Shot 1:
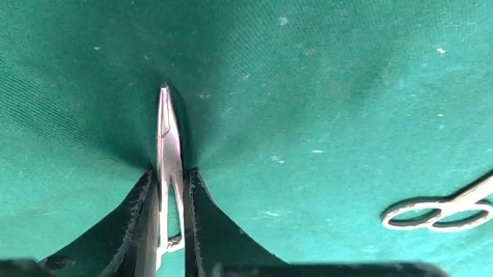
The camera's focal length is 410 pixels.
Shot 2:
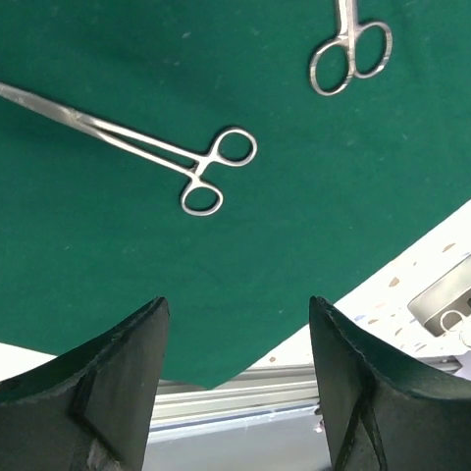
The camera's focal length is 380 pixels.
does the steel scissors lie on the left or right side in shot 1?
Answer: left
